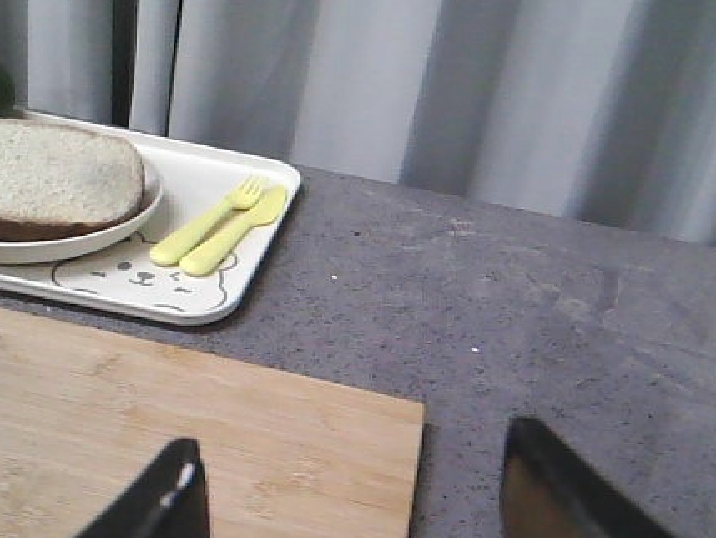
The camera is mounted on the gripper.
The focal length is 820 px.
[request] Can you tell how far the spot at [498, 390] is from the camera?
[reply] 50 centimetres.
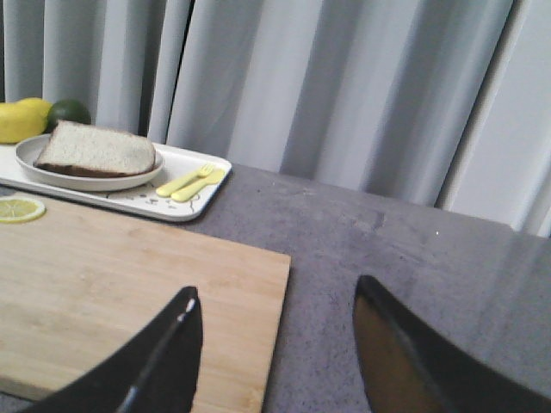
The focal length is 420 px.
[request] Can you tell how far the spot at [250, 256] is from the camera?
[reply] 46 centimetres.
